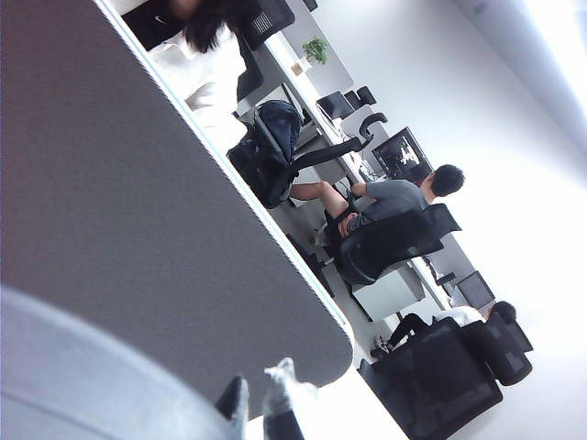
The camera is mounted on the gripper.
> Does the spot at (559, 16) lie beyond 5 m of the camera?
No
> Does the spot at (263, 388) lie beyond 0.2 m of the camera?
Yes
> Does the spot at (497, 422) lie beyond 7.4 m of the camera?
No
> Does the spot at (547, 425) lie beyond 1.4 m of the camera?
Yes
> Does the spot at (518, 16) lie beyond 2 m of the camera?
Yes
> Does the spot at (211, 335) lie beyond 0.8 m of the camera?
No
